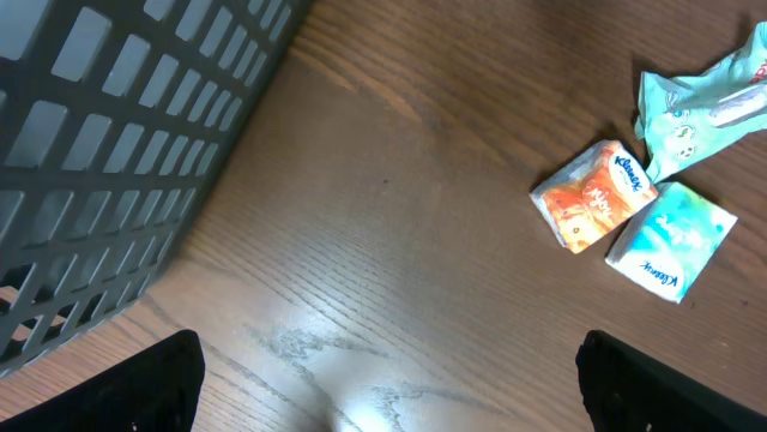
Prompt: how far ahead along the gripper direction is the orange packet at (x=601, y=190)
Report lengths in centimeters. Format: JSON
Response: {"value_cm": 18.2}

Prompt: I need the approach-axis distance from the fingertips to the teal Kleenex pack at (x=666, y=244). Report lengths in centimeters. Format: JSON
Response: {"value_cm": 16.6}

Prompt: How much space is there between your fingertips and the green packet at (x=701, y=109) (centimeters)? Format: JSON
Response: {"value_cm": 29.2}

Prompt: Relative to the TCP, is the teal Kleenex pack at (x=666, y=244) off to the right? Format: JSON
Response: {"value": true}

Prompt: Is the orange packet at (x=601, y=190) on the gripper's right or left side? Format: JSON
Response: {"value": "right"}

